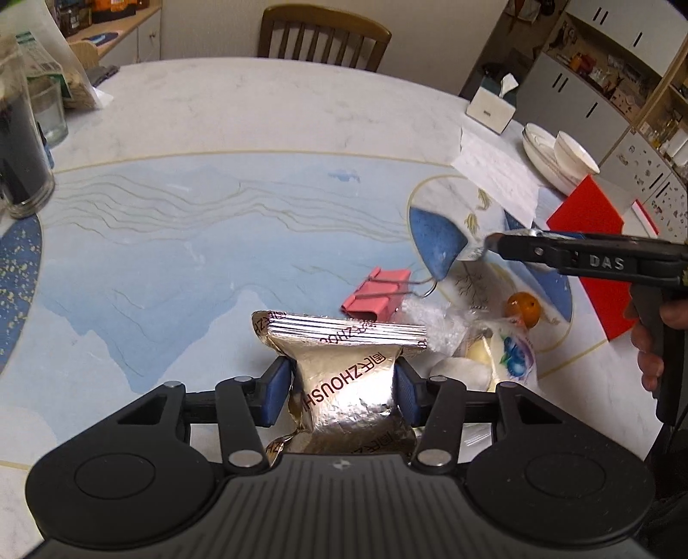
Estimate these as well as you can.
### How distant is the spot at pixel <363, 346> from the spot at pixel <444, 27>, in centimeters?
139.7cm

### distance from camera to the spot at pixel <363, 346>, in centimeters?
14.4cm

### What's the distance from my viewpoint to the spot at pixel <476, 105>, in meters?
0.524m

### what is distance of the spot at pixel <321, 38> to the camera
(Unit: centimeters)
91.3cm

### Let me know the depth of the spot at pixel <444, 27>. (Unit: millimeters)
937mm

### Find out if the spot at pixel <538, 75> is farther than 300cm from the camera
no

